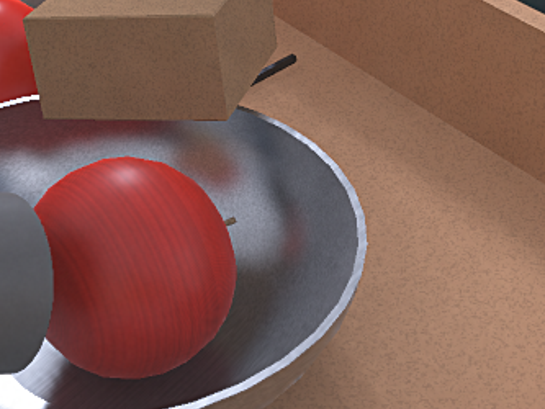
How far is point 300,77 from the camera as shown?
61.5cm

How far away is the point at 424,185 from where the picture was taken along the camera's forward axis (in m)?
0.539

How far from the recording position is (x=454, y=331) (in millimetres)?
462

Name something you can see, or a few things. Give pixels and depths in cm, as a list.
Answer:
- box [154,38]: 44.4 cm

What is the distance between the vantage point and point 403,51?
0.589 metres
